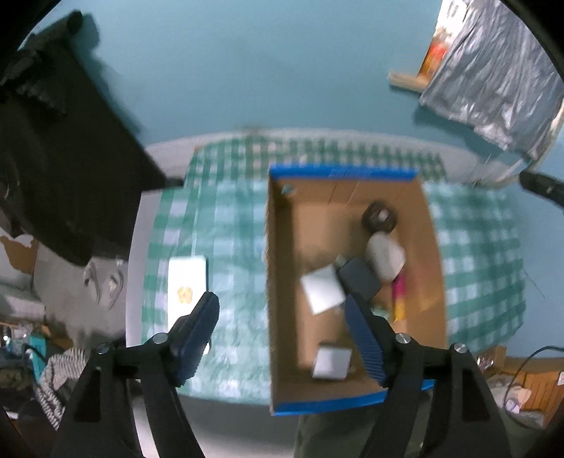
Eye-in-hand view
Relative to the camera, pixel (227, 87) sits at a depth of 23 inches.
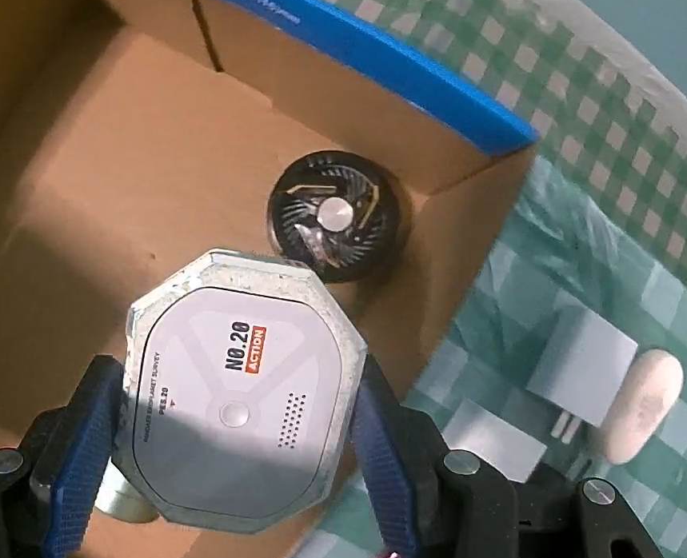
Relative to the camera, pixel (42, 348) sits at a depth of 9 inches.
